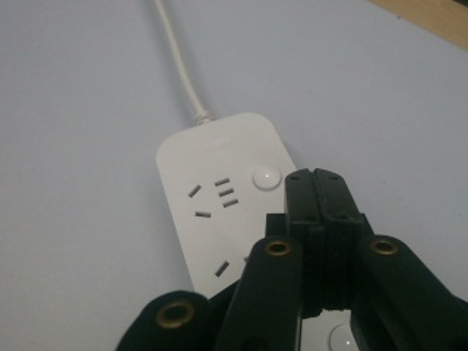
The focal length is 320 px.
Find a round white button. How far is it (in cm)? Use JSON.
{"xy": [268, 176], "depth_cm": 16.3}
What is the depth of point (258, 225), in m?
0.151
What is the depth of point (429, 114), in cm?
23.4
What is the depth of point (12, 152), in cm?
19.8
